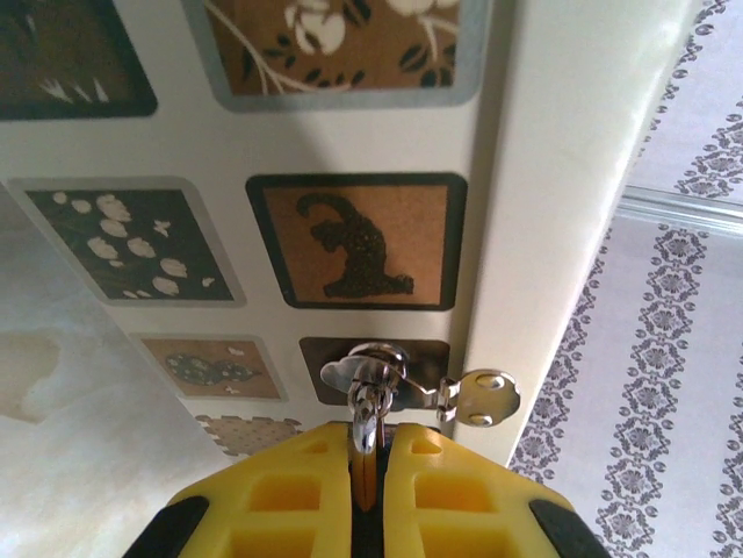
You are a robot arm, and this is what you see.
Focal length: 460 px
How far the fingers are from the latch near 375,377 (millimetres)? I'd put it at 20 mm.
